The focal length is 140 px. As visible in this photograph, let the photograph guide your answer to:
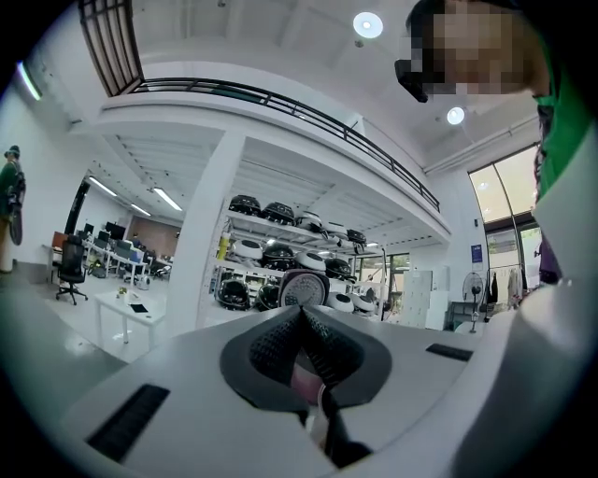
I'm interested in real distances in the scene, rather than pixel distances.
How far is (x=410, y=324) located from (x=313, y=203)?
4.44 m

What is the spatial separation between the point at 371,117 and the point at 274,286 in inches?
175.67

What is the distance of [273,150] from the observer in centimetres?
138.0

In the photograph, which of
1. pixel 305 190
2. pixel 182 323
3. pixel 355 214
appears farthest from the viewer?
pixel 355 214

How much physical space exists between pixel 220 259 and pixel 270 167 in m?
1.59

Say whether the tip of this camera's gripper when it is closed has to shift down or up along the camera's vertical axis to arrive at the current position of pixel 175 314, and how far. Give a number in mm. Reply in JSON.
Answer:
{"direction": "down", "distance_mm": 505}

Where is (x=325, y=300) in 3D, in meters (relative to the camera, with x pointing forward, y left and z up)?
(0.695, -0.139, -0.321)

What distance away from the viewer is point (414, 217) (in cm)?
225.1

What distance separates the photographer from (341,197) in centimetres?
257.6

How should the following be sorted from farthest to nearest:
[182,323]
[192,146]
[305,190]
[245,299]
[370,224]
[370,224] → [305,190] → [192,146] → [245,299] → [182,323]

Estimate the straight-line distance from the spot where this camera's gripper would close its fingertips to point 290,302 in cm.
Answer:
56.8

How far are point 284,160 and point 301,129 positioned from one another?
40.0 cm

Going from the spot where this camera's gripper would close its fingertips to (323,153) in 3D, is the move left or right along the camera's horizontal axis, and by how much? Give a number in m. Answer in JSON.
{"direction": "right", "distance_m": 0.285}

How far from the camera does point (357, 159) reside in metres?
1.65

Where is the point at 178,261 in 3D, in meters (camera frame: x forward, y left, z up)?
(0.846, 0.876, -0.171)

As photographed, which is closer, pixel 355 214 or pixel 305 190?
pixel 305 190

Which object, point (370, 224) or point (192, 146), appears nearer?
point (192, 146)

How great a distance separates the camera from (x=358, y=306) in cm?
158.1

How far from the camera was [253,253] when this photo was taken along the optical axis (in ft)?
3.94

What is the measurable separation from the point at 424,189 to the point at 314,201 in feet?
10.67

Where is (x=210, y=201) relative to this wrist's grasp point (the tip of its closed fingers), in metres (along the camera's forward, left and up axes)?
(0.886, 0.706, 0.350)

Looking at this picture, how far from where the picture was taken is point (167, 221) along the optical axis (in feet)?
16.27

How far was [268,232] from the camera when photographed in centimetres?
169.0

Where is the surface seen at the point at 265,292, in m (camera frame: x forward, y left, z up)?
(1.358, 0.334, -0.549)

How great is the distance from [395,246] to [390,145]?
359.5 cm

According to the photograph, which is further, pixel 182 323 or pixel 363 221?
pixel 363 221

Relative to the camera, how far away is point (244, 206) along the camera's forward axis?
3.799 ft
